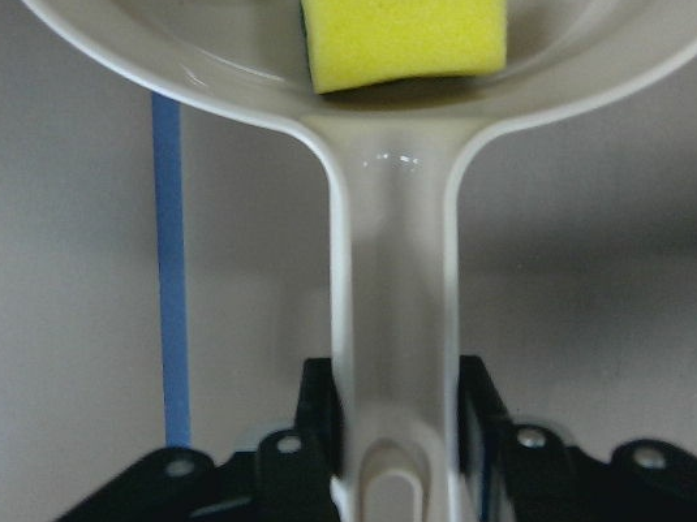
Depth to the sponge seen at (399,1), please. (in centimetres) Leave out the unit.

16.9

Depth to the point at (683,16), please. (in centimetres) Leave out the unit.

16.6

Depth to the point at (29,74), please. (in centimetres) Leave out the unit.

21.2

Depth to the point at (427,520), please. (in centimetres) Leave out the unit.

14.8

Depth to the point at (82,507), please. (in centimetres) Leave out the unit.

9.4

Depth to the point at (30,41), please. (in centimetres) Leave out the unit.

20.9

